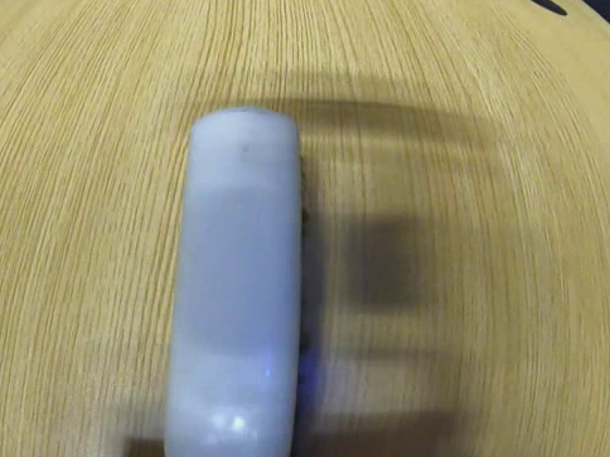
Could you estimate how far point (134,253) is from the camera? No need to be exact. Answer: 15 cm
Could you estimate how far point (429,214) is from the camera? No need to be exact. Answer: 17 cm
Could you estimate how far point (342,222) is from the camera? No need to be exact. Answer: 16 cm
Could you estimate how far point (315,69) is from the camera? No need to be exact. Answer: 20 cm
